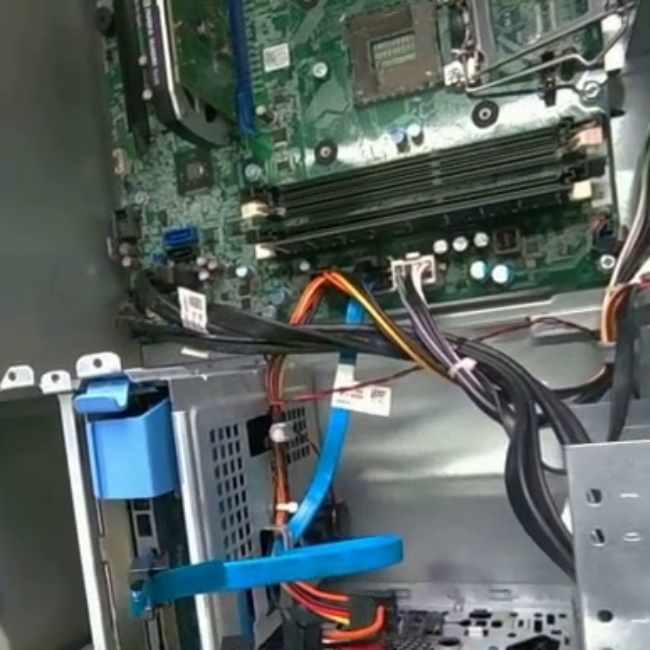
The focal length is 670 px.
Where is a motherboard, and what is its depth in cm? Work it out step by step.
Location: (373, 140)
Edges: (113, 157), (608, 157)
Size in pixels = 608 − 113 = 495 px
Actual size ≈ 24.3 cm
Depth = focal length × actual size / size in pixels = 670 × 24.3 / 495 = 32.9 cm
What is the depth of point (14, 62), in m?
0.29
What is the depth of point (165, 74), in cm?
27.4
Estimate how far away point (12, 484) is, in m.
0.27
